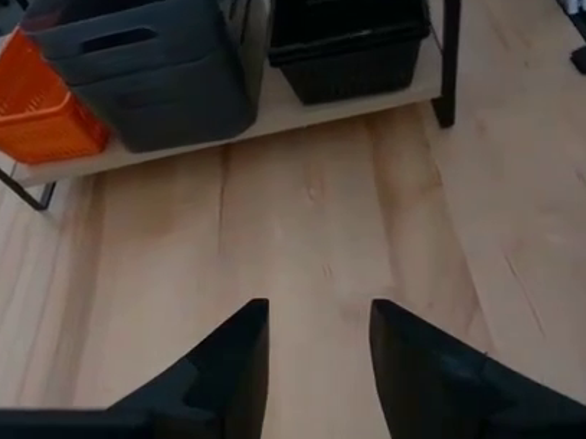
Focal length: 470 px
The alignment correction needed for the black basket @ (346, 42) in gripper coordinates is 3 cm right and 8 cm up.
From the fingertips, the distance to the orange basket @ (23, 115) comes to 37 cm.
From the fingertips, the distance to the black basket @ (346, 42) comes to 26 cm.
